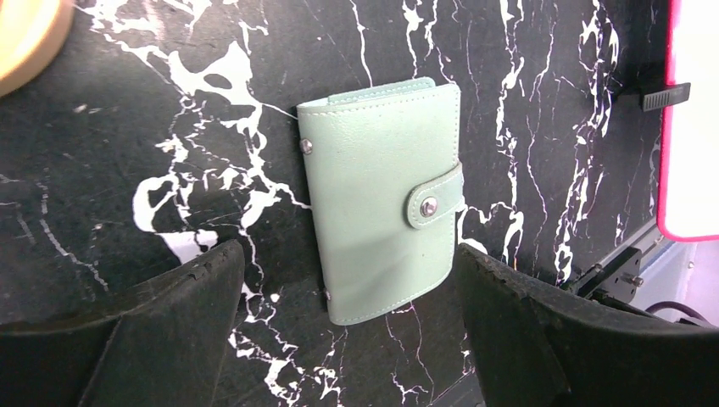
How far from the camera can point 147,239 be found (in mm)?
133

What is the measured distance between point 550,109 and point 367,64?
14.9 cm

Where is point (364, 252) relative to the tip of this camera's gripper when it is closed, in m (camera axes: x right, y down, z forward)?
(0.007, 0.003, 0.017)

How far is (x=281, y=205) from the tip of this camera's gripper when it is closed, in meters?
0.035

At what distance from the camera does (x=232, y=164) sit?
0.142 meters

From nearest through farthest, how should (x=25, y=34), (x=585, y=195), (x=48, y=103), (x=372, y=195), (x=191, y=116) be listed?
(x=25, y=34), (x=48, y=103), (x=191, y=116), (x=372, y=195), (x=585, y=195)

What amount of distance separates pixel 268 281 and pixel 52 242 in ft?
0.258

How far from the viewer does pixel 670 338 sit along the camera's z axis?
48 mm

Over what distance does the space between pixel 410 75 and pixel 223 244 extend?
115 millimetres

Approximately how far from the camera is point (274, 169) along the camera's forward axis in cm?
15.1

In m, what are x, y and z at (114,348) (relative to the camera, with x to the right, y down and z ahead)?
(-0.045, 0.027, 0.069)

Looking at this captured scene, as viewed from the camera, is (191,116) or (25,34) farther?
(191,116)

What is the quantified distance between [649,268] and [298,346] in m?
0.449

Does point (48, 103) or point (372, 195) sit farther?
point (372, 195)

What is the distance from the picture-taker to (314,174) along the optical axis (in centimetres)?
15.0

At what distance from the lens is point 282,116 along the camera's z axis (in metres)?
0.148

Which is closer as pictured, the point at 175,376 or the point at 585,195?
the point at 175,376

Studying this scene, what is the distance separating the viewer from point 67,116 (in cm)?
11.1

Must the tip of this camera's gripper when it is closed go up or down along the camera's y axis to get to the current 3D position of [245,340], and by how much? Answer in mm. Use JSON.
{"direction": "down", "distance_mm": 43}

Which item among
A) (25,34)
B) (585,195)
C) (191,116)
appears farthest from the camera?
(585,195)

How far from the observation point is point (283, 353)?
0.585 feet

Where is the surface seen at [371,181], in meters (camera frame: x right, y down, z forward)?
(0.008, -0.011, 0.156)

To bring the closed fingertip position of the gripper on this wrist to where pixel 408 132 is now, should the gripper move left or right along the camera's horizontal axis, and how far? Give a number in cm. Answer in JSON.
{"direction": "right", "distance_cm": 2.6}

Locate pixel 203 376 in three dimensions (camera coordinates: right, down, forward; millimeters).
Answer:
(-45, 51, 110)

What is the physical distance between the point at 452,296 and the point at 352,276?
99mm

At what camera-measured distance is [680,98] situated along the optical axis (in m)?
0.263

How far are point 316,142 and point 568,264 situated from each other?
276mm
